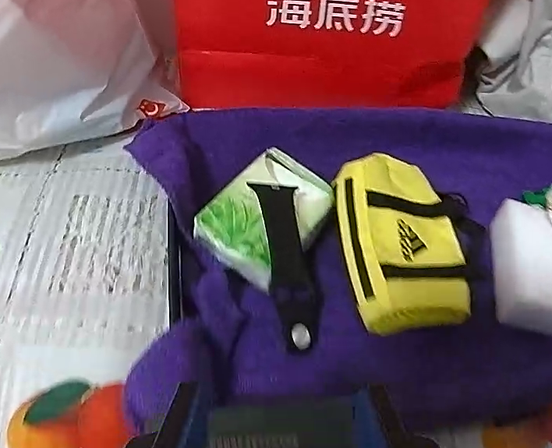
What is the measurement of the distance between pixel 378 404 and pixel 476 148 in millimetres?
295

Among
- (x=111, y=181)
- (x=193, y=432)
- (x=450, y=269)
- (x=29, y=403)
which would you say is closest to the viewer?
(x=193, y=432)

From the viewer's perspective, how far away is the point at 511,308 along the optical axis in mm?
244

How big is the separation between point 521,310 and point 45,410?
0.26m

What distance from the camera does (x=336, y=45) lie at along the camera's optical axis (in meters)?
0.33

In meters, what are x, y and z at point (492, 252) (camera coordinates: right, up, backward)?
(0.139, -0.016, -0.286)

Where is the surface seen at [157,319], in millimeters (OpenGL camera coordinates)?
(-64, -50, -247)

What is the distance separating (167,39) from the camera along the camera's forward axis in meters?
0.36

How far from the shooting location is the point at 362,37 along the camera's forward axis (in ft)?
1.07

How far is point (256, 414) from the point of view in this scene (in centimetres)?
15.9

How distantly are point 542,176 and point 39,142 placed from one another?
38.1 centimetres

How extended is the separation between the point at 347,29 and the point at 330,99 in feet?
0.20

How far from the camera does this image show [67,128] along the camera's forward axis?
0.30 metres

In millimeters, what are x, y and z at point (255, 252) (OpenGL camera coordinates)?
(-11, -15, -250)

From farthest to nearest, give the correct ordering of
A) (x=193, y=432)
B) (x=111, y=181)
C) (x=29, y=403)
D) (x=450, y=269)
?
(x=111, y=181) > (x=450, y=269) > (x=29, y=403) > (x=193, y=432)

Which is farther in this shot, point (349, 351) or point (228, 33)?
point (228, 33)

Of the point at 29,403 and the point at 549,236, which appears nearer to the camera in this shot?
the point at 29,403

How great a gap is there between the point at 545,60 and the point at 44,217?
0.41 m

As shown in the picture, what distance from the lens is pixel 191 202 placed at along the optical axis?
26.9 cm

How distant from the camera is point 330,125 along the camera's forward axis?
32.3 cm

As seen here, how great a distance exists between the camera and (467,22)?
12.43 inches

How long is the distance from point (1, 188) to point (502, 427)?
356 mm

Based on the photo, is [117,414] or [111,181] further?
[111,181]
